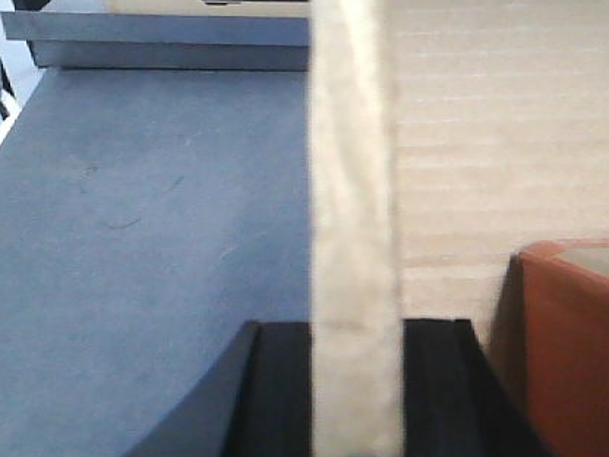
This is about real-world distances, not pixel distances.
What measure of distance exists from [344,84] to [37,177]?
74.8cm

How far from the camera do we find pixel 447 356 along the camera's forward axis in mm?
95

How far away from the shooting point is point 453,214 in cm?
25.6

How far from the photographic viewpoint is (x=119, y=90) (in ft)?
2.793

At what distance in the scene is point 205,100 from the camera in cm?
83.6

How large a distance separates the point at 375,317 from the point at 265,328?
0.110ft

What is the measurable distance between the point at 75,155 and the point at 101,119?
0.059 meters

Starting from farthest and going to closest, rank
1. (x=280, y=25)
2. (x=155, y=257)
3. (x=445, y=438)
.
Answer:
(x=280, y=25) > (x=155, y=257) > (x=445, y=438)

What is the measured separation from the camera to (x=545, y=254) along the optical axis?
232 millimetres

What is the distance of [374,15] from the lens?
0.074 meters

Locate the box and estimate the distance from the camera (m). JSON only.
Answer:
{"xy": [581, 63], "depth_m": 0.252}

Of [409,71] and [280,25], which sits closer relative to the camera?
[409,71]

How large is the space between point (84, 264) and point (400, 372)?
0.642 meters

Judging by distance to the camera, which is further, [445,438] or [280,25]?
[280,25]

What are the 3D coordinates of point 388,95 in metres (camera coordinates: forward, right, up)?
(0.076, 0.009, 0.014)

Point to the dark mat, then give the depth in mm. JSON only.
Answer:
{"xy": [113, 280], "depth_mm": 669}

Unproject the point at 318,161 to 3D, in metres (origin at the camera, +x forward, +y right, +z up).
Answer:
(0.077, 0.001, 0.007)

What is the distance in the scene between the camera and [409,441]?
0.080 meters

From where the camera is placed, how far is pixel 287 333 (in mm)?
104
